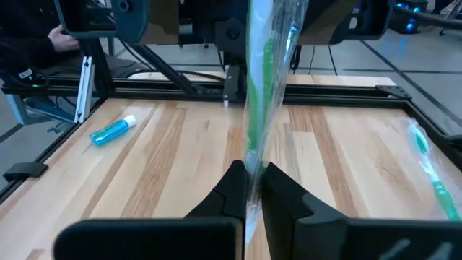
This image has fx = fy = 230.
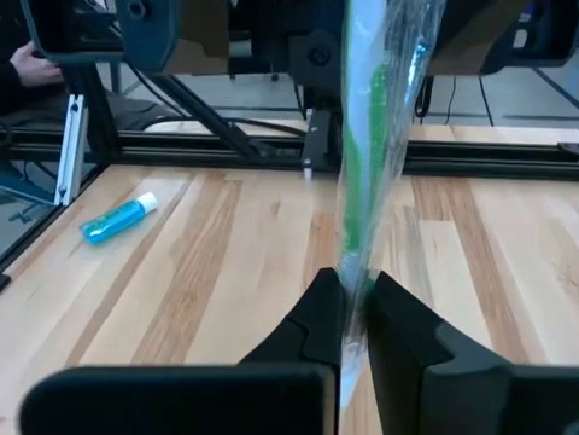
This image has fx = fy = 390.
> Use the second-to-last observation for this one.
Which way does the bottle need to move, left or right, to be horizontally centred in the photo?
right
